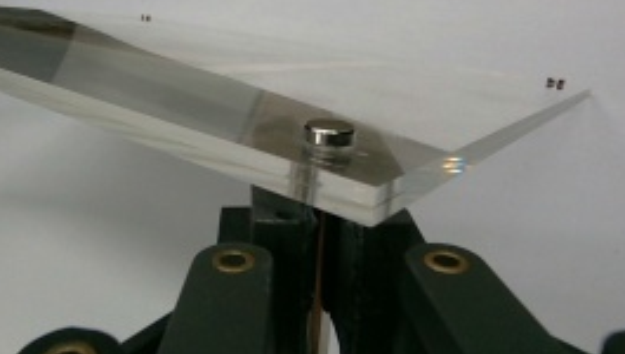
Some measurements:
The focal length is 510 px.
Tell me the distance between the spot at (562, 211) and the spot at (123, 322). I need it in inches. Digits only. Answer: 7.1
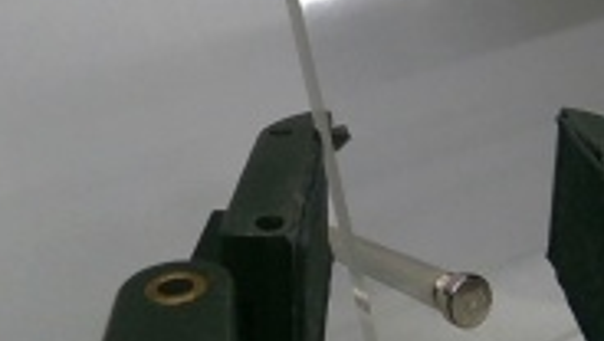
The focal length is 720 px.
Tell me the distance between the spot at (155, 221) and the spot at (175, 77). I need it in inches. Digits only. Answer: 1.6
